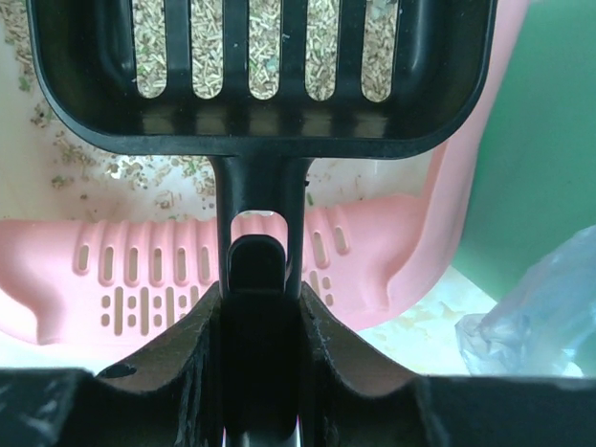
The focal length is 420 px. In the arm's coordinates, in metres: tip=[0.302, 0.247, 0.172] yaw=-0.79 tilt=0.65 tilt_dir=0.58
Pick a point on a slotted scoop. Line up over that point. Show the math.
Slotted scoop: pixel (261, 143)
Spot straight below the gripper: (263, 289)
Error right in the image ≈ -0.006 m
Error up in the image ≈ 0.052 m
Image right, in the arm's axes = (cos(yaw), sin(yaw)) = (cos(-0.79), sin(-0.79)) = (0.704, -0.710)
Image up, in the arm's axes = (-sin(yaw), cos(yaw)) = (0.710, 0.704)
Move = error right × image right + error up × image up = -0.006 × (0.704, -0.710) + 0.052 × (0.710, 0.704) = (0.033, 0.041) m
Goal = tip + move = (0.302, 0.247) + (0.033, 0.041) = (0.335, 0.288) m
Distance to move = √(0.033² + 0.041²) = 0.053 m
Lined up before the move (within 0.02 m)? 0.053 ≥ 0.02, so no
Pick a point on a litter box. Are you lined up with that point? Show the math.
Litter box: pixel (67, 229)
Spot straight below the gripper: (263, 289)
Error right in the image ≈ -0.091 m
Error up in the image ≈ 0.007 m
Image right, in the arm's axes = (cos(yaw), sin(yaw)) = (cos(-0.79), sin(-0.79)) = (0.704, -0.710)
Image up, in the arm's axes = (-sin(yaw), cos(yaw)) = (0.710, 0.704)
Move = error right × image right + error up × image up = -0.091 × (0.704, -0.710) + 0.007 × (0.710, 0.704) = (-0.059, 0.070) m
Goal = tip + move = (0.302, 0.247) + (-0.059, 0.070) = (0.243, 0.317) m
Distance to move = √((-0.059)² + 0.070²) = 0.092 m
Lined up (within 0.02 m)? 0.092 ≥ 0.02, so no
